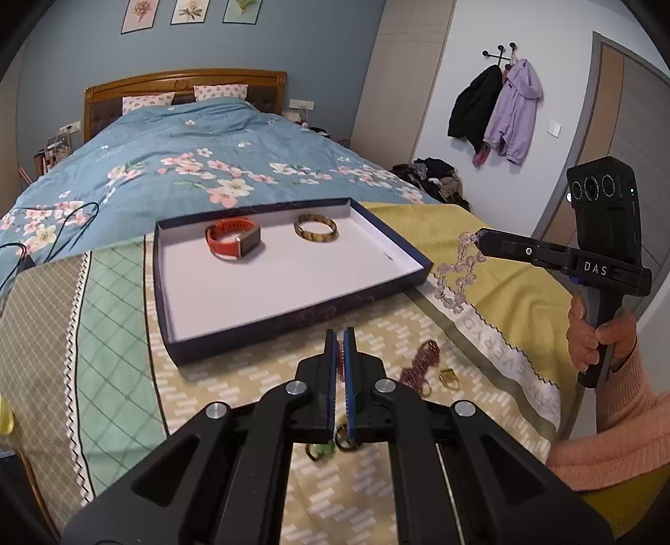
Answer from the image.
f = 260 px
<question>If I'm looking through this camera, how far away is the bedspread @ <234, 377>?</question>
<answer>It's roughly 17.7 centimeters from the lens.</answer>
<question>the orange smartwatch @ <233, 244> further than 40 centimeters from cam</question>
<answer>No.</answer>
<question>What's the depth of the small green charm @ <324, 450> in this frame?</question>
<answer>Approximately 14.3 centimeters.</answer>
<question>Between point <297, 424> and point <279, 323>, how much farther out is the latter?</question>
<answer>13.5 centimeters more distance.</answer>
